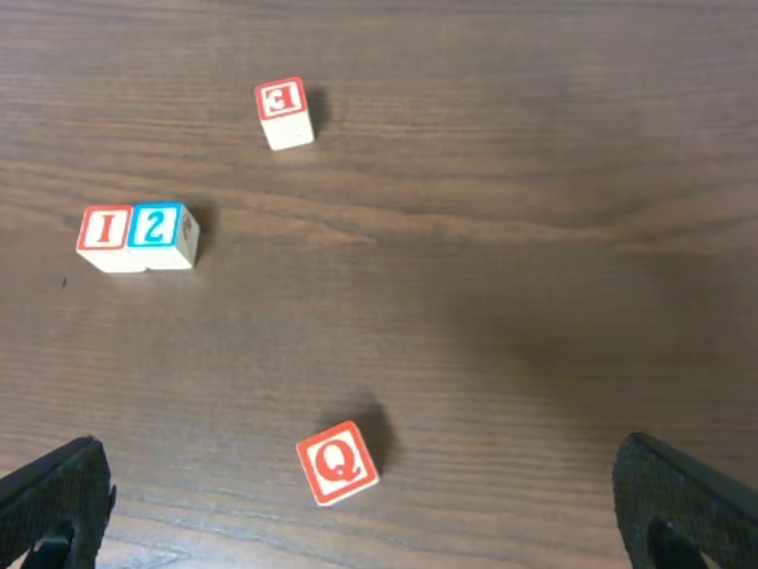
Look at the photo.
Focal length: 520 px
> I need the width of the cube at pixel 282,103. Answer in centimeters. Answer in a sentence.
The breadth of the cube at pixel 282,103 is about 3.1 centimeters.
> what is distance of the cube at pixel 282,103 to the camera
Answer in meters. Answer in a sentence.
In this image, the depth of the cube at pixel 282,103 is roughly 0.325 meters.
